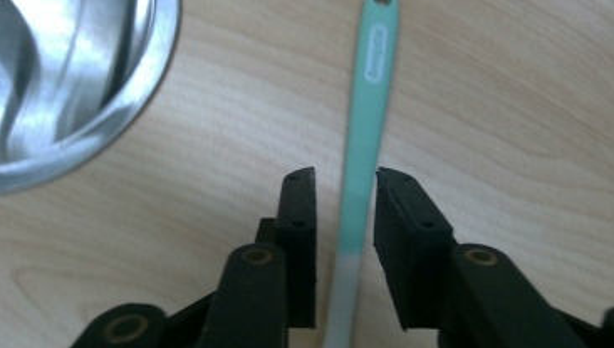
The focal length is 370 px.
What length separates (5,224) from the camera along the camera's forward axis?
13.9cm

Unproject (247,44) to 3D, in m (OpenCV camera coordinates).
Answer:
(-0.024, -0.053, 0.149)

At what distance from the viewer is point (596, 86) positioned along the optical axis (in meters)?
0.15

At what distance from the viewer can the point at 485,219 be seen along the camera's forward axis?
0.463 feet

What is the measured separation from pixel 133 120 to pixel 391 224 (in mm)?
110

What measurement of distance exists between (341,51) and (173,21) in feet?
0.22

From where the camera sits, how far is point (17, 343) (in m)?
0.13

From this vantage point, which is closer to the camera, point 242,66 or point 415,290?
point 415,290

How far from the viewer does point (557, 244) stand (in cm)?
14.0

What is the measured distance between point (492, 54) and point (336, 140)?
75 mm

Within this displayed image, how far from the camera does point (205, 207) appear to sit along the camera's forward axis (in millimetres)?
141

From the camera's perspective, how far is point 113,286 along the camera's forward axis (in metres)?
0.14

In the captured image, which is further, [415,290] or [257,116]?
[257,116]

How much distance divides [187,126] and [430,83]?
0.10m

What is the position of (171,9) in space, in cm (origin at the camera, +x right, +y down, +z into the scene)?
(-5.4, -6.6, 14.7)

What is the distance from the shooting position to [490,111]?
14.6 centimetres

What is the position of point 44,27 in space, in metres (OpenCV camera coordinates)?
(-0.103, -0.057, 0.144)

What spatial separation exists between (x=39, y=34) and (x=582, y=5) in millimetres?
224

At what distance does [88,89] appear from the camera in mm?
143

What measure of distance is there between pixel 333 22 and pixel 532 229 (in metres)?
0.12

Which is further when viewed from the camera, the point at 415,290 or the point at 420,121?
the point at 420,121
